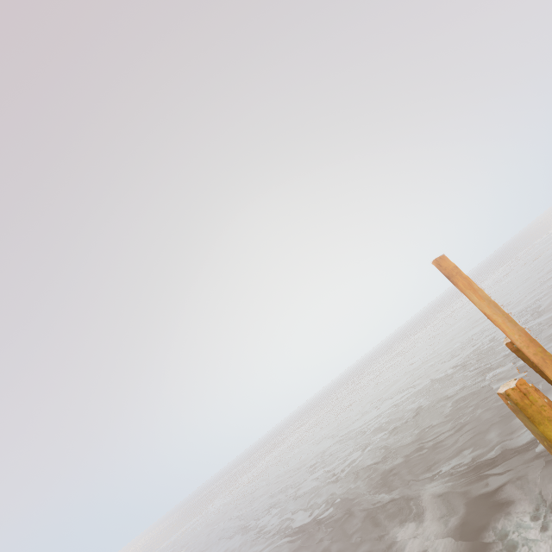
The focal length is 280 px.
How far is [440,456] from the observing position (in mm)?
12742

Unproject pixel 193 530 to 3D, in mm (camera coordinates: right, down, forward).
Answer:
(-15043, 46547, 50406)

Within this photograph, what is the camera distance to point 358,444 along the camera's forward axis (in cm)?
2414

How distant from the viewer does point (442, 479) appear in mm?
11125

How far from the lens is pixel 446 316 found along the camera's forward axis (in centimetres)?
7206

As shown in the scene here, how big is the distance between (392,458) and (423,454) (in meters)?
2.91

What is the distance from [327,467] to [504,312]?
1007 inches

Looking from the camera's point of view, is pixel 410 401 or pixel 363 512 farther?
pixel 410 401

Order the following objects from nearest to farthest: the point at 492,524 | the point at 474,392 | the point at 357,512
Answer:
1. the point at 492,524
2. the point at 357,512
3. the point at 474,392

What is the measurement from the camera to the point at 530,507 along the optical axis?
7.28 meters

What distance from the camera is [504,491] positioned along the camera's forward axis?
27.4ft

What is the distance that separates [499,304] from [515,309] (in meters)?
9.65

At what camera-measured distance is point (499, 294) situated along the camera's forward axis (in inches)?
1672

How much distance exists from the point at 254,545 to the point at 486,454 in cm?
1839

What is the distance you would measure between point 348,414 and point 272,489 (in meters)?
16.0

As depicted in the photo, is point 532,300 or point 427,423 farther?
point 532,300

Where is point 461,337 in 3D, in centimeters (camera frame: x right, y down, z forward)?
(2267, 752, 3366)

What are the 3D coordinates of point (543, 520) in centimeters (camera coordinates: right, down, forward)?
(653, 597, 673)

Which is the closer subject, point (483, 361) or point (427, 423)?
point (427, 423)

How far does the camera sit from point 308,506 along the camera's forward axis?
63.0 feet

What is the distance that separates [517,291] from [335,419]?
33095 millimetres

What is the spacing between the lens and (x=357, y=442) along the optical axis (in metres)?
25.1

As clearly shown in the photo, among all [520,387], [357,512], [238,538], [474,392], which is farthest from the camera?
[238,538]
